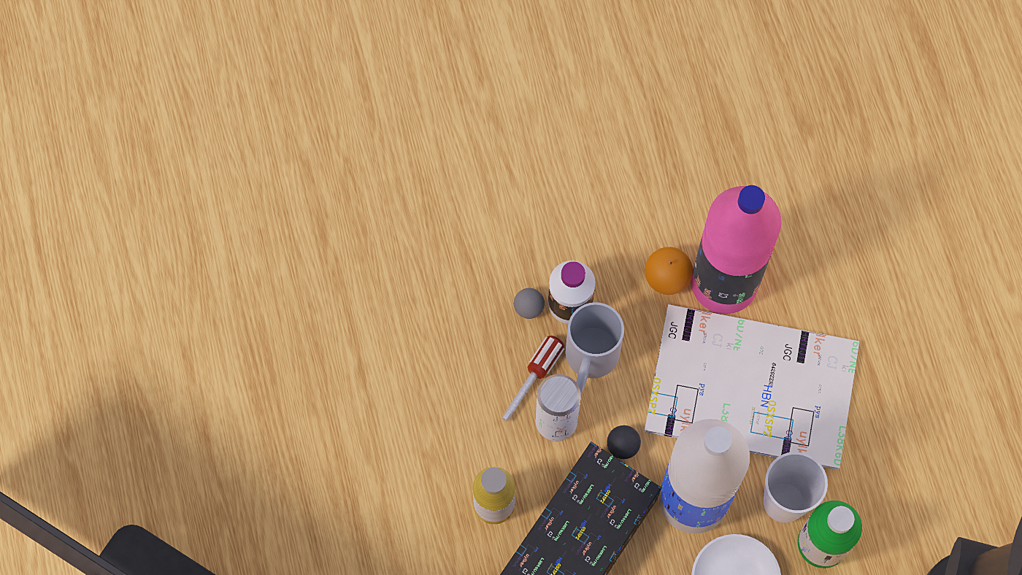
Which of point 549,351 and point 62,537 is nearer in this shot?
point 62,537

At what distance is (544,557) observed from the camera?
248.0 centimetres

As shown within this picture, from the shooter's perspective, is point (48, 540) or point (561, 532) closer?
point (48, 540)

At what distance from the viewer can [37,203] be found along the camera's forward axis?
8.831 feet

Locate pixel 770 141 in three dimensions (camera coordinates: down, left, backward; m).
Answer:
(-0.194, -0.345, -2.721)

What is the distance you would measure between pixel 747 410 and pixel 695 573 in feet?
0.73

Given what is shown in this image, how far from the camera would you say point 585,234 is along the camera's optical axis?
8.792ft

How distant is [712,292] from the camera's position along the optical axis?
2.58 m

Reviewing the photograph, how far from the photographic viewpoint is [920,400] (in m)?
2.61

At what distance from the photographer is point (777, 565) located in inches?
99.34

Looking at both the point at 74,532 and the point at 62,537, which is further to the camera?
the point at 74,532

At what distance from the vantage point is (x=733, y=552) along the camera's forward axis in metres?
2.54

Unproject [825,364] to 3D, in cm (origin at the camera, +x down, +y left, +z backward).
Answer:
(9.8, -40.1, -261.5)

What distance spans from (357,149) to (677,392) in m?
0.54

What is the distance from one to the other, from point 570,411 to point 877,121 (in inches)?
24.24

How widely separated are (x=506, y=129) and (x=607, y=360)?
0.37 metres

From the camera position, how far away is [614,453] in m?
2.56
